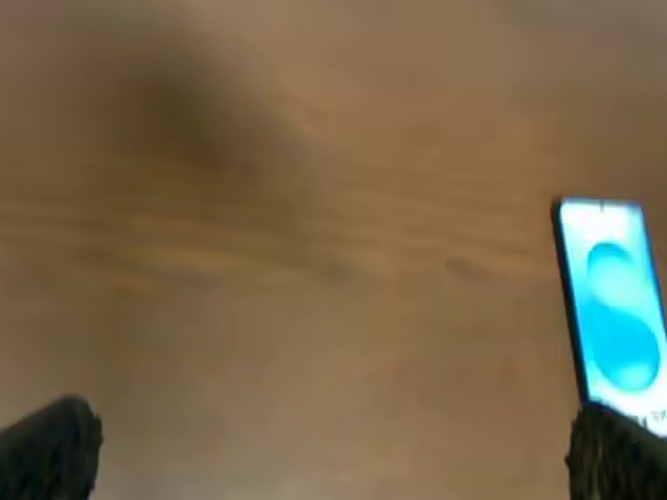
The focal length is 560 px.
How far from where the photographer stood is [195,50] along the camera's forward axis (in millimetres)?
319

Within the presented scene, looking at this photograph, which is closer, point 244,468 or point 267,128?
point 244,468

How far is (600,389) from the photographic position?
0.35m

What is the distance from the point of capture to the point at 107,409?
261 millimetres

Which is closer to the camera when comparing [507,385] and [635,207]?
[507,385]

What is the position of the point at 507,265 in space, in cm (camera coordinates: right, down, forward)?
(11.2, 1.0, 35.8)

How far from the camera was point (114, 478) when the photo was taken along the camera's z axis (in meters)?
0.26

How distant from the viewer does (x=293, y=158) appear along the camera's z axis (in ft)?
1.06

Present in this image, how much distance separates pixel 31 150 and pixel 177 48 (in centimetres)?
9.8

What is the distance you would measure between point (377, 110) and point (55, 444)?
30.1cm

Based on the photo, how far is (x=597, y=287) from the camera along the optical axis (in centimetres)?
37.0

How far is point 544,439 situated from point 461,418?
58mm

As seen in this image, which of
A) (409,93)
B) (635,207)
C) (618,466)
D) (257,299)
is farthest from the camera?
(635,207)

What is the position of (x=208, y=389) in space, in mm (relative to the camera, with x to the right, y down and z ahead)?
(-61, 69, 278)

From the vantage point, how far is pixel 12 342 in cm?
25.4

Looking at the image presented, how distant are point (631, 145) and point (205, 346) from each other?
354mm

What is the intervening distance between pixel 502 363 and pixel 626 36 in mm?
310

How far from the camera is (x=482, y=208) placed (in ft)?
1.19

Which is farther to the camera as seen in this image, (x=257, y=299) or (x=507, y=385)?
(x=507, y=385)

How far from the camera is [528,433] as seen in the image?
0.33 meters

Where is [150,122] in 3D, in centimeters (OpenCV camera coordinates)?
(-9.9, -6.9, 30.0)

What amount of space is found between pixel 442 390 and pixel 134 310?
0.17 m

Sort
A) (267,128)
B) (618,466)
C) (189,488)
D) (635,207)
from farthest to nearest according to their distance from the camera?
(635,207) → (267,128) → (189,488) → (618,466)
